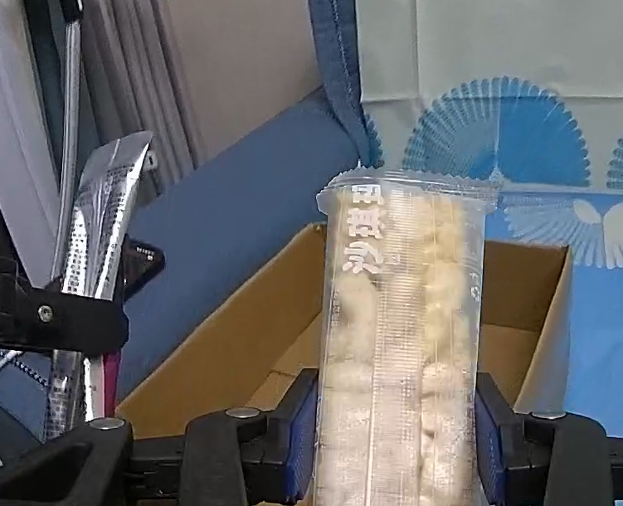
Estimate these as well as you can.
Camera distance of the spot at pixel (452, 151)? A rough figure will do. Say it as you would aloud.
Answer: eighty-eight centimetres
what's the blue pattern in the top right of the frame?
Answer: It's a fan-shaped design printed on a pale cloth or sheet.
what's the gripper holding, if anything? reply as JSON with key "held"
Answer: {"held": "clear plastic packet of pale food pieces"}
camera-to-spot at pixel (534, 187) minus camera-to-sachet at (105, 240)? A rough figure will do. Say it as you would aloud.
Answer: sixty-one centimetres
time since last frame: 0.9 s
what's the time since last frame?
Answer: 0.9 s
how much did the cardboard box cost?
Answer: can't tell from the photo
